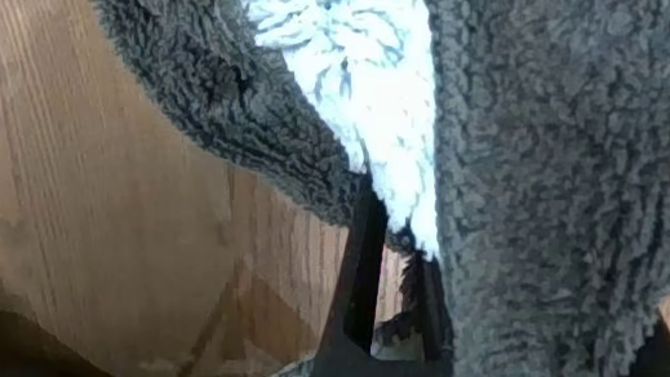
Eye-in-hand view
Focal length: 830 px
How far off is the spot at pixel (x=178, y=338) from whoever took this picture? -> 55.4 cm.
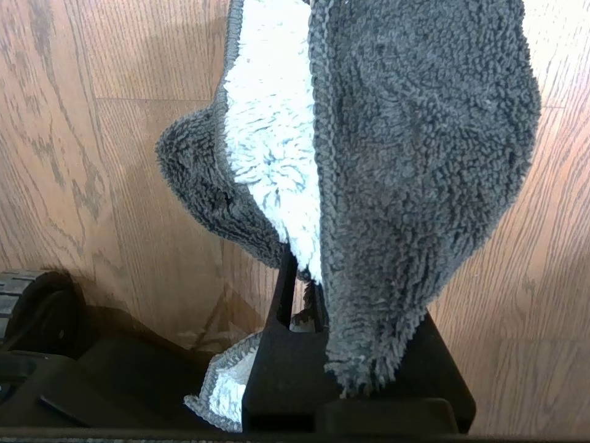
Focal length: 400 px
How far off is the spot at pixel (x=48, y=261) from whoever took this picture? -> 51.4 cm.
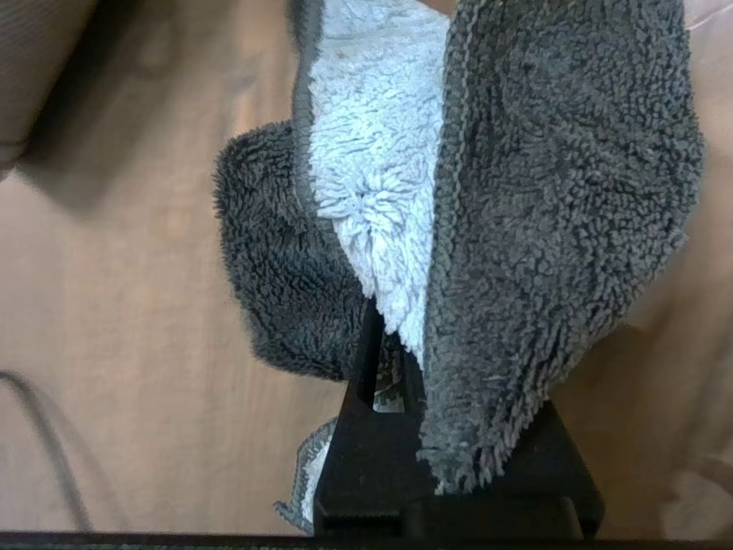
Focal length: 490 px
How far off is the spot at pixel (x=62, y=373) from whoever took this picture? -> 35.6 cm.
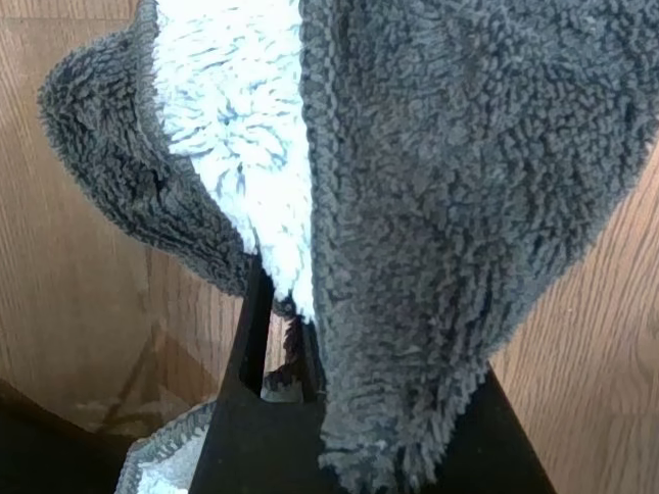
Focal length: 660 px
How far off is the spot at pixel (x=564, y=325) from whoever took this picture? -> 52.8 cm.
